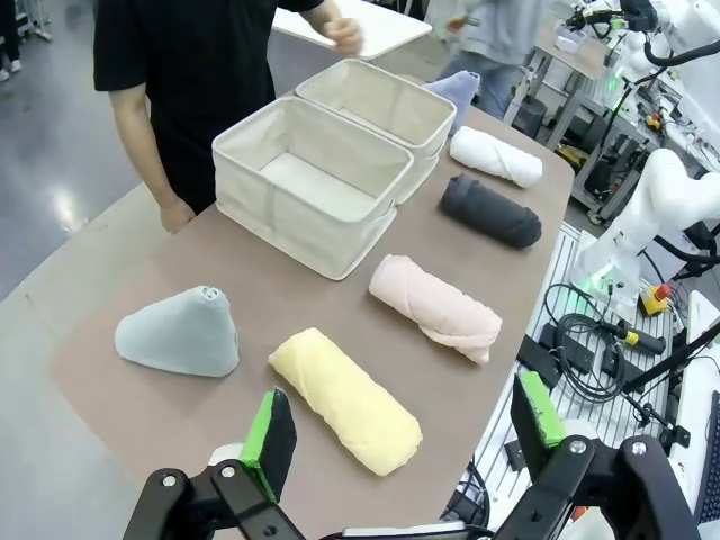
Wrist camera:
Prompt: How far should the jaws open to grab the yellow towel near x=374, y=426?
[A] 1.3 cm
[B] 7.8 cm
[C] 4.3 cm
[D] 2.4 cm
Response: [B]

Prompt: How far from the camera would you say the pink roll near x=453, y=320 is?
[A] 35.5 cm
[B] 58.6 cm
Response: [B]

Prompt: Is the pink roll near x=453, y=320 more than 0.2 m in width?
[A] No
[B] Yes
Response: [A]

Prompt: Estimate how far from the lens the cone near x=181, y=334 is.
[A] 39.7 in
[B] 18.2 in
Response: [B]

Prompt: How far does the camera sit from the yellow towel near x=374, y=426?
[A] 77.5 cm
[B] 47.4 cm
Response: [B]

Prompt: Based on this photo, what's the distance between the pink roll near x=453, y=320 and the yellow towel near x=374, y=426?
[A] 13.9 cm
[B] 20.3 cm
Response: [B]

